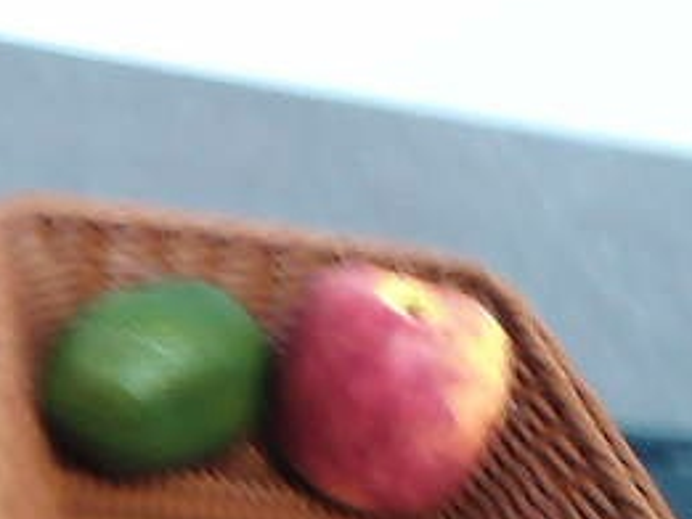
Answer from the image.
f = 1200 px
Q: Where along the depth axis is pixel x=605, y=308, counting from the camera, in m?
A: 0.600 m
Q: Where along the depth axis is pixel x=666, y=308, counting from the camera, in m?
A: 0.618 m
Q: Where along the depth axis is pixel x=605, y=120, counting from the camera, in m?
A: 0.818 m
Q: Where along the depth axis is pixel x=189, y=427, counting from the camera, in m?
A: 0.349 m
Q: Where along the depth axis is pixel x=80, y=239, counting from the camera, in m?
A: 0.401 m
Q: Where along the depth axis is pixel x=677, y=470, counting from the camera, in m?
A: 0.482 m
